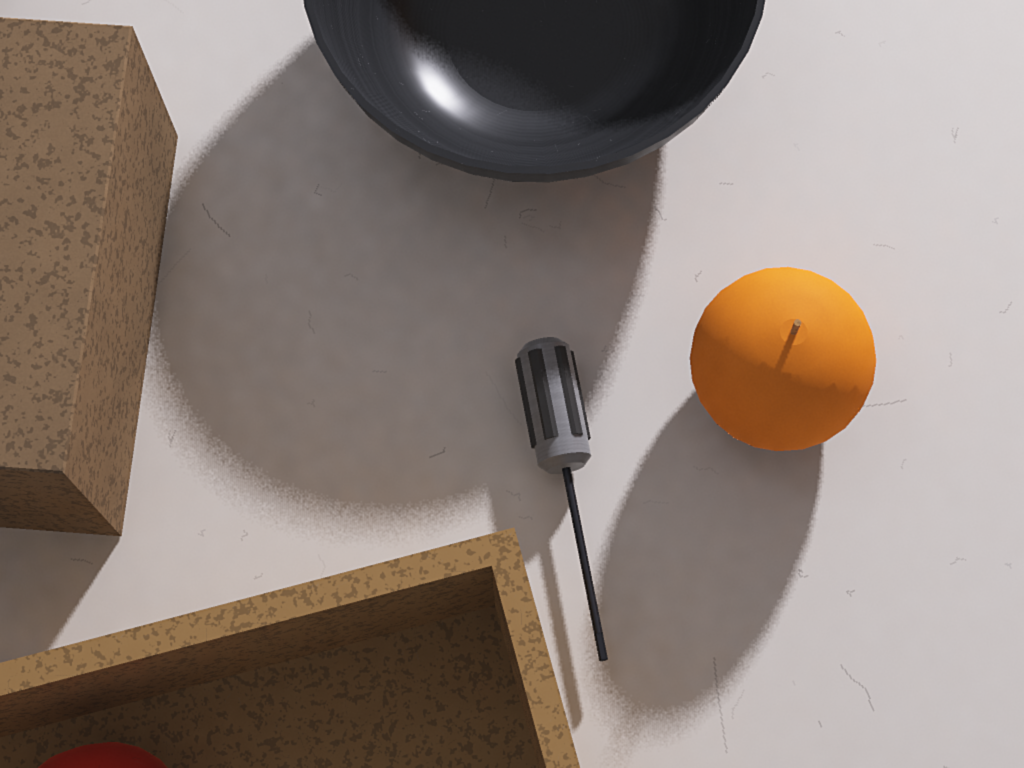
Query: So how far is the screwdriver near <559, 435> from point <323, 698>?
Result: 12.9cm
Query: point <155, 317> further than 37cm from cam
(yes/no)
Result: yes
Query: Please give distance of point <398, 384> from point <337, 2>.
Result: 15.1cm
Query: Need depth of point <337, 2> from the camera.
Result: 74.6cm
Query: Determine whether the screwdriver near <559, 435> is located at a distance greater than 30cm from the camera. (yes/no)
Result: yes
